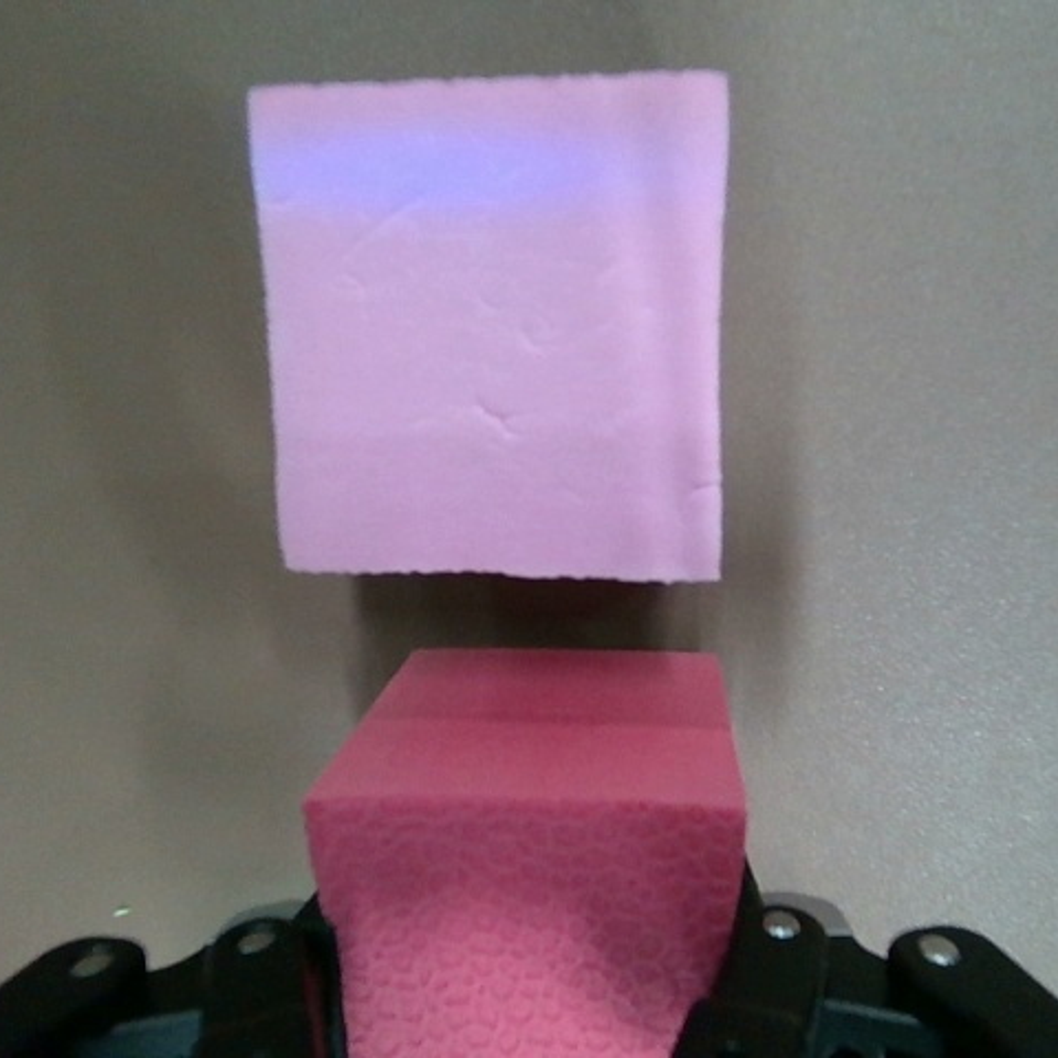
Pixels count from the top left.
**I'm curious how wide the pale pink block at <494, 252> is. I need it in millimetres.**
The width across the pale pink block at <494, 252> works out to 59 millimetres.

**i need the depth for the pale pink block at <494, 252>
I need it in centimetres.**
The pale pink block at <494, 252> lies at roughly 10.9 centimetres from the camera.

